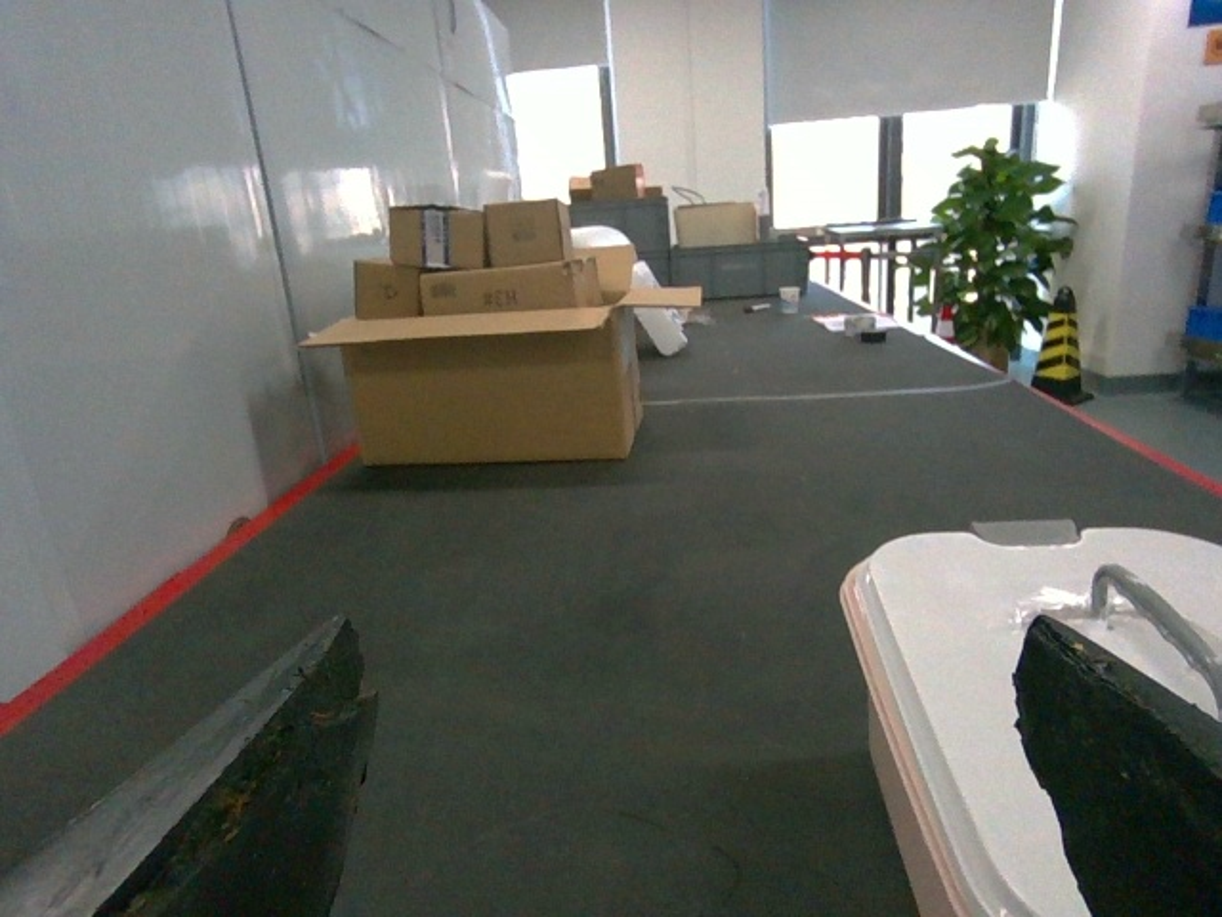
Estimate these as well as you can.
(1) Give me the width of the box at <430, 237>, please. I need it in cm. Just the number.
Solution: 9.3
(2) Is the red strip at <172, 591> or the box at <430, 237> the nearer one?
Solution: red strip
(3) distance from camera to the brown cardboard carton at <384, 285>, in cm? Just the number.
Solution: 125.8
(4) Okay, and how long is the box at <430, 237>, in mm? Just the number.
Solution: 148
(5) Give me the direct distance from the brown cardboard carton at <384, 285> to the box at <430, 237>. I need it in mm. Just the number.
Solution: 110
